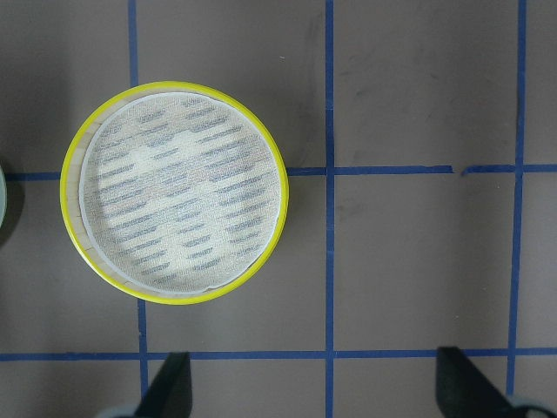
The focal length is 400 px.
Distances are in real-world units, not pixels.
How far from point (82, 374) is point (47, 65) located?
40.0cm

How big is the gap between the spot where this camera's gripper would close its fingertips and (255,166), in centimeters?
28.0

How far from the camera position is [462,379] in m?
0.12

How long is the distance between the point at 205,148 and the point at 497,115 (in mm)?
358

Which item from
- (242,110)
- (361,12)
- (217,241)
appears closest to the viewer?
(242,110)

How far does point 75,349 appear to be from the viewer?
0.53 m

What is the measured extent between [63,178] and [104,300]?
0.20 metres

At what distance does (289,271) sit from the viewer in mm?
516

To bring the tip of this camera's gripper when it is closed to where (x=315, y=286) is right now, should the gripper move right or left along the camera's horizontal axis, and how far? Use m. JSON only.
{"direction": "right", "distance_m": 0.030}

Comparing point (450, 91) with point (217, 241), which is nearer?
point (217, 241)

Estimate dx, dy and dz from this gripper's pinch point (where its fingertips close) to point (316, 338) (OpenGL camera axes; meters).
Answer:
(0.032, -0.112, -0.364)

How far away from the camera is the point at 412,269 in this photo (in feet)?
1.69

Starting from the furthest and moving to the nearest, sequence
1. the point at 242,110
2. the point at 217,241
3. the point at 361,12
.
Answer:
the point at 361,12, the point at 217,241, the point at 242,110

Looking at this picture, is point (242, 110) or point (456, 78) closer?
point (242, 110)

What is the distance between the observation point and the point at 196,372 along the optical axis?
530 mm

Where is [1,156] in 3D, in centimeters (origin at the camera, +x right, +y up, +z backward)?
(-35.7, 6.3, -50.5)

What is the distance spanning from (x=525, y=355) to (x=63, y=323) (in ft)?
1.99

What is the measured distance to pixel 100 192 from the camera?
16.45 inches

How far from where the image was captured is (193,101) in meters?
0.41

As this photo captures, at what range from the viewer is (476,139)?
49.9cm

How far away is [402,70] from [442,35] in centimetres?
6.4

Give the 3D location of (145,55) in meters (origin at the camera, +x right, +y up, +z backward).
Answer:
(-0.170, 0.186, -0.494)

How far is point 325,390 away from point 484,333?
0.720 feet

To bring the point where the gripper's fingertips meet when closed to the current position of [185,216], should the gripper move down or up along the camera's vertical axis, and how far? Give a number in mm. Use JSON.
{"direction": "up", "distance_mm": 49}

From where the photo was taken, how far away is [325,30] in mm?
489

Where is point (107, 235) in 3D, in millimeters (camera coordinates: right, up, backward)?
(-183, -30, -418)
